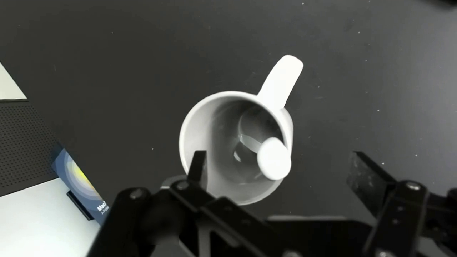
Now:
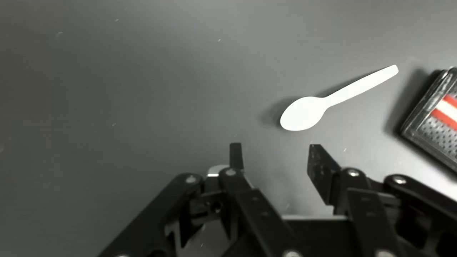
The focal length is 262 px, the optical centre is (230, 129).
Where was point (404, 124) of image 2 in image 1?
out of view
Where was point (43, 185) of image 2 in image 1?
[80, 89]
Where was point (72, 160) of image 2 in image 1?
[92, 66]
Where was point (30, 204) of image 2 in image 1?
[77, 103]
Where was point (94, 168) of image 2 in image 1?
[106, 70]
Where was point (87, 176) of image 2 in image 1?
[103, 77]
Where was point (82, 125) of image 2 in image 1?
[92, 38]
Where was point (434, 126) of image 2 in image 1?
out of view
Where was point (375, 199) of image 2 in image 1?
on the gripper
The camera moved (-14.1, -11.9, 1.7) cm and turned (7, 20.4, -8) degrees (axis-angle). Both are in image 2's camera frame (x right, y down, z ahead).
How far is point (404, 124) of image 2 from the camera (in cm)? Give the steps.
In image 1: out of view, so can't triangulate
Depth by eye ≈ 29.0 cm
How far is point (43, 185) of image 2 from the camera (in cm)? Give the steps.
In image 1: (80, 89)
Lens distortion: small
With the camera's turn undone = (80, 89) rotated by (-7, -20.4, 8) degrees = (-70, 79)
Shift in x = -70 - 43 = -113 px
Pixels from centre = -70 - 230 = -300 px
Depth = (focal length * move right - pixels from centre * move ahead) / shift = (262 * (-14.1) - (-300) * 1.7) / (-113) = (-3694.2 - (-510)) / (-113) = -3184.2 / (-113) = 28.2 cm
